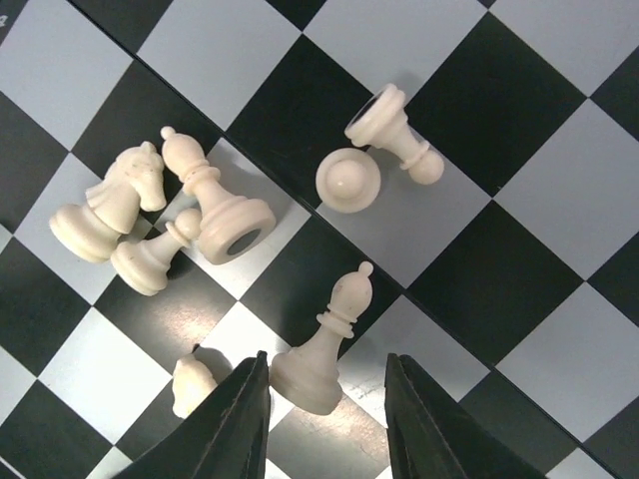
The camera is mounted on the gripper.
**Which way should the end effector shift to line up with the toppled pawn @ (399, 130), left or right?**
Right.

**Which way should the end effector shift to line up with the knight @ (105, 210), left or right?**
Left.

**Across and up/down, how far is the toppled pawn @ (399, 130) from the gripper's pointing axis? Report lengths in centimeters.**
Right by 1.6 centimeters, then up by 5.6 centimeters.

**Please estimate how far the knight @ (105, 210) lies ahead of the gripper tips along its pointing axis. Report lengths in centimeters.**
~1.8 centimeters.

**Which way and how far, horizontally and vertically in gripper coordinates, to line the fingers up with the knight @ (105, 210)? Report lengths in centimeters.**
Left by 5.6 centimeters, then up by 3.6 centimeters.

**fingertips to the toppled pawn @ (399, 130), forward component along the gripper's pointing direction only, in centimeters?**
~1.8 centimeters.

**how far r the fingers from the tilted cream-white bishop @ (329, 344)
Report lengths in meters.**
~0.008 meters.

